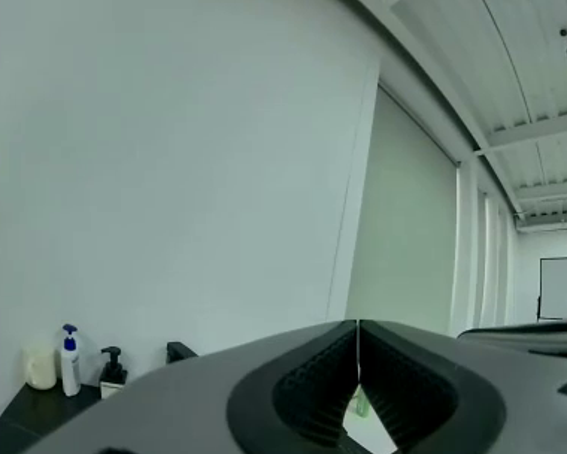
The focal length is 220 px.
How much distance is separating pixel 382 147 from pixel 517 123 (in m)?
1.76

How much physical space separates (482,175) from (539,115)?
1004 mm

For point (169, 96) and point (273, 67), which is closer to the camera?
point (169, 96)

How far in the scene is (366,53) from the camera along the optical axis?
3.417 ft

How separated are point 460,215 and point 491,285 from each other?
1.22 metres

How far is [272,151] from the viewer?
77.6cm

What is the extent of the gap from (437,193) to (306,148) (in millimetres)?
1428

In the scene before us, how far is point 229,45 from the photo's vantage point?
2.319 feet

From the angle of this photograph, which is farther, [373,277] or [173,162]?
[373,277]

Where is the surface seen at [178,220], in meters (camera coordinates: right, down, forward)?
(-0.292, -0.016, 0.641)

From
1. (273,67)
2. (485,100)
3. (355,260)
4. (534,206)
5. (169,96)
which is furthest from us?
(534,206)

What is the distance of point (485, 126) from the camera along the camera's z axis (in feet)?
5.18

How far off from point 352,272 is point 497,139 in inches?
87.17

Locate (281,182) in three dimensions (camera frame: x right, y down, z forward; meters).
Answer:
(-0.011, -0.151, 0.785)

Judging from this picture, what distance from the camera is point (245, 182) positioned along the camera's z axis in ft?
2.40

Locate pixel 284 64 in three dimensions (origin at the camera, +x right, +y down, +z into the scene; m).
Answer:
(-0.035, -0.649, 0.807)

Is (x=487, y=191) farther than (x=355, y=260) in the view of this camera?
Yes

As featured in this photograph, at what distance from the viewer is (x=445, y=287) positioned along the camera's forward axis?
5.066 feet

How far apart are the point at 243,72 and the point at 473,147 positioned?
2.41m

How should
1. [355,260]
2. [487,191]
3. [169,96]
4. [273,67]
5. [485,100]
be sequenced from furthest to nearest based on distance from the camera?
[487,191], [485,100], [355,260], [273,67], [169,96]

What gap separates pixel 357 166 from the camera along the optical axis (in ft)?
3.10

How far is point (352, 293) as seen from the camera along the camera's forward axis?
1.09 m

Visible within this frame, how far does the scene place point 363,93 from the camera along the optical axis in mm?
1001
